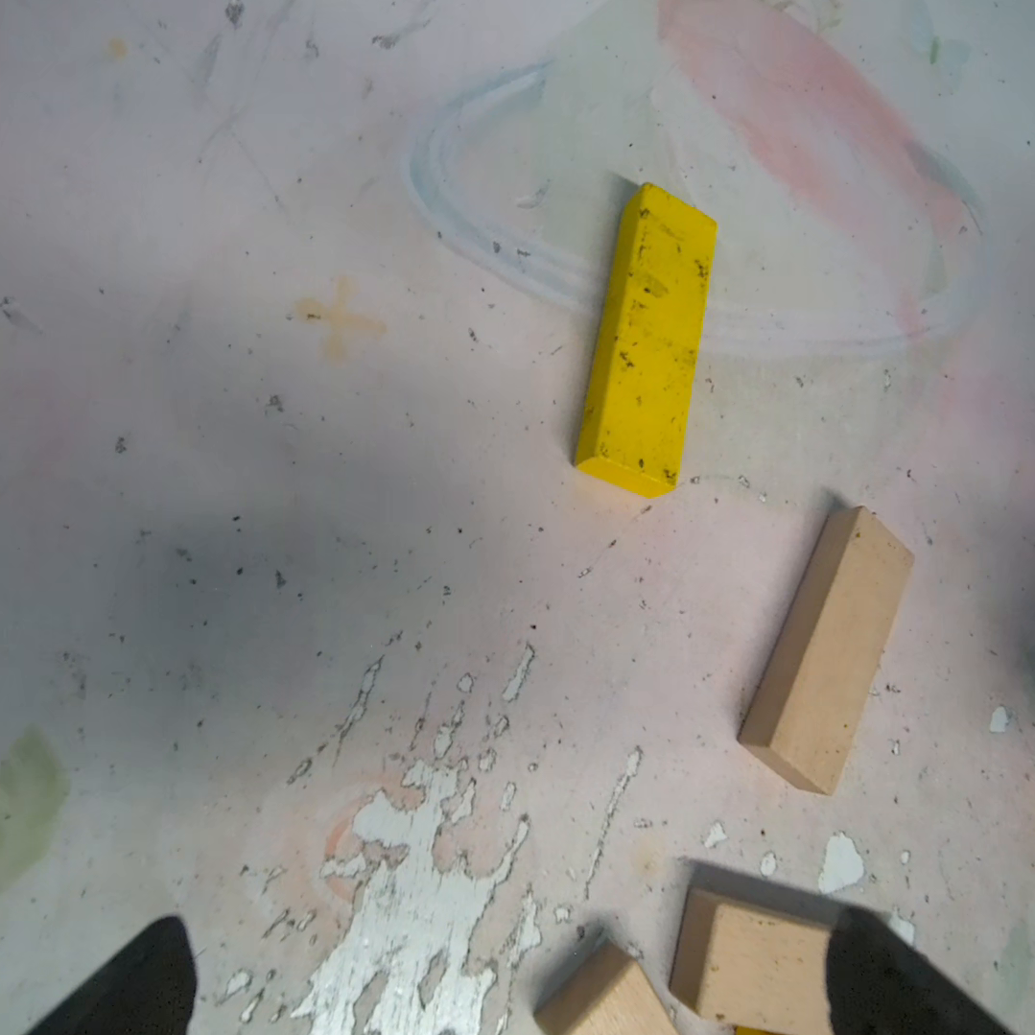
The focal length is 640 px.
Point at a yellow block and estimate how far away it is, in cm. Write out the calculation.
Location: (629, 448)
Edge pixels: (623, 487), (677, 199)
Size in pixels = √((677 − 623)² + (487 − 199)²) = 293 px
Actual size ≈ 9.5 cm
Distance from the camera = focal length × actual size / size in pixels = 640 × 9.5 / 293 = 20.8 cm
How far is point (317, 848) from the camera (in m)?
0.160
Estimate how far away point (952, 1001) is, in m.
0.072
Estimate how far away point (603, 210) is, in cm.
21.7
